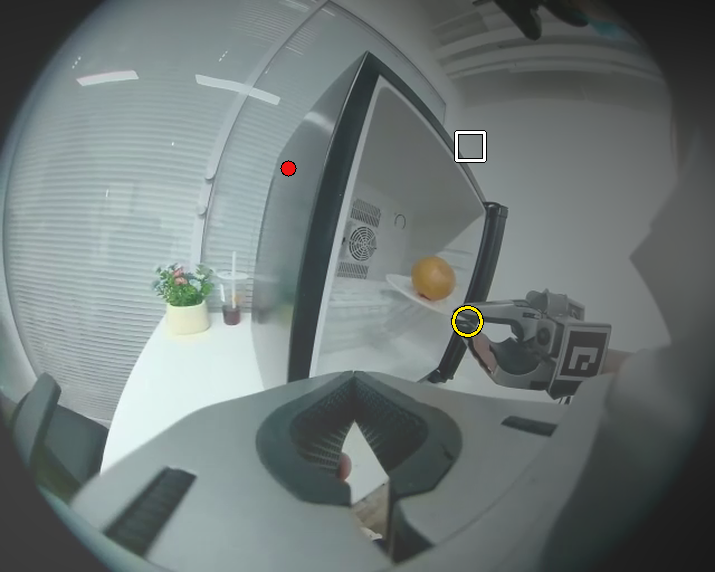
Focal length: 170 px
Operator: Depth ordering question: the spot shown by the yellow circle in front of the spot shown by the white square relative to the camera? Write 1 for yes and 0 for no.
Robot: 1
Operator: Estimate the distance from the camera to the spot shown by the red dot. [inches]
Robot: 7.6 inches, roughly.
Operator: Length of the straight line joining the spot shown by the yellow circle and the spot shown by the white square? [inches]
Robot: Somewhere around 51.0 inches.
